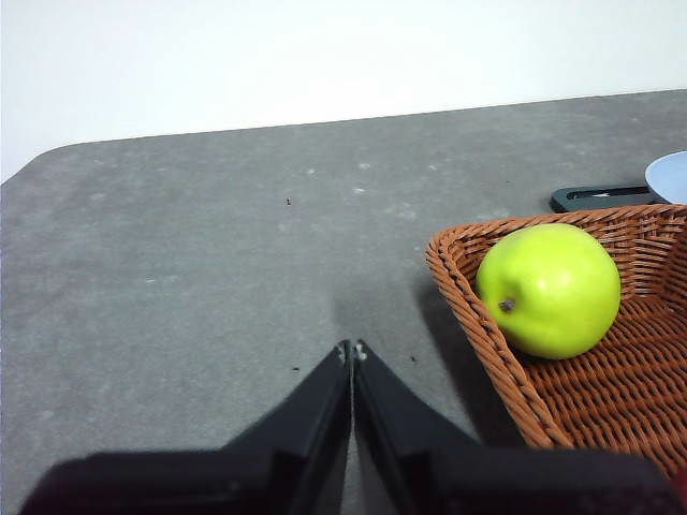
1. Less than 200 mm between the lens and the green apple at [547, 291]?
No
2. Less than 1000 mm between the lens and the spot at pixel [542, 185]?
Yes
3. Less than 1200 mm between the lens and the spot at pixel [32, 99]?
Yes
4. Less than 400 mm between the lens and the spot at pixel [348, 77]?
No
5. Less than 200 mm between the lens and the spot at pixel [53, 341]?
No
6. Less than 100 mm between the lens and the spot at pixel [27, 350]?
No
